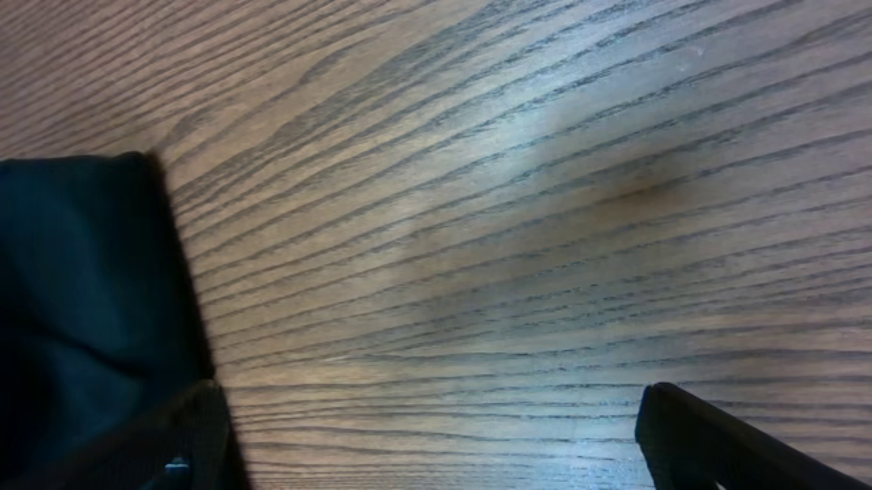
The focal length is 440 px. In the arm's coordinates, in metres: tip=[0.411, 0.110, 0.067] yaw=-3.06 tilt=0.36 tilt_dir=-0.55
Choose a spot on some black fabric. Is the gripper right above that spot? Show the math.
Black fabric: pixel (101, 328)
Spot straight below the gripper: (491, 295)
Error right in the image ≈ -0.167 m
Error up in the image ≈ -0.025 m
Image right, in the arm's axes = (cos(yaw), sin(yaw)) = (cos(-3.06), sin(-3.06)) = (-0.997, -0.082)
Image up, in the arm's axes = (-sin(yaw), cos(yaw)) = (0.082, -0.997)
Move = error right × image right + error up × image up = -0.167 × (-0.997, -0.082) + (-0.025) × (0.082, -0.997) = (0.164, 0.039) m
New position = tip + move = (0.411, 0.110) + (0.164, 0.039) = (0.575, 0.149) m
Distance to move = √(0.164² + 0.039²) = 0.169 m
Lined up (within 0.02 m)? 0.169 ≥ 0.02, so no
